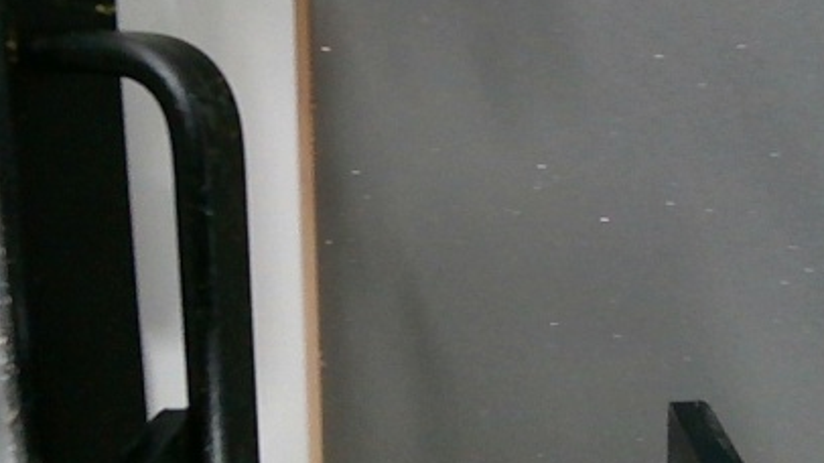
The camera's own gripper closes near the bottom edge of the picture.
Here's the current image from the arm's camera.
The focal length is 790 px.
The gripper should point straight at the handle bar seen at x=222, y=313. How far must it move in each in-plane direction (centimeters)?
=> Left by 3.4cm, up by 4.0cm.
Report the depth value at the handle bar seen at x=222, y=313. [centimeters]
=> Approximately 12.9cm.
